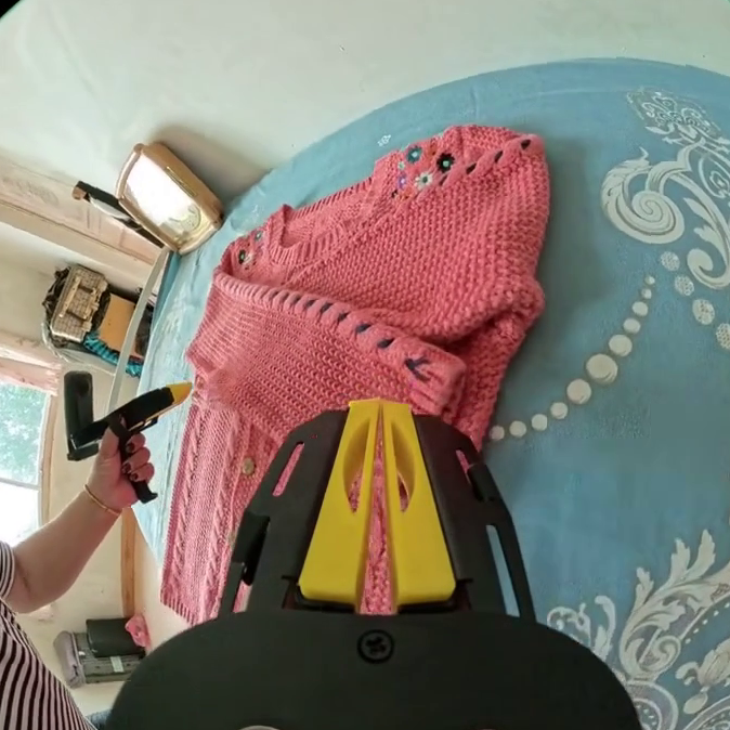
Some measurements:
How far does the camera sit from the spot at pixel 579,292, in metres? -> Looks like 0.196 metres.
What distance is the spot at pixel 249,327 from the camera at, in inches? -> About 16.1 inches.
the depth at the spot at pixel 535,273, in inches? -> I'd say 8.8 inches.
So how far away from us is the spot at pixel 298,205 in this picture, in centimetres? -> Maybe 52.9 centimetres.
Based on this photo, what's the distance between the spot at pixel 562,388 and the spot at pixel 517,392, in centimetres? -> I'd say 3.4 centimetres.
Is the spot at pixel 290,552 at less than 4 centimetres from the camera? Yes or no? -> No.
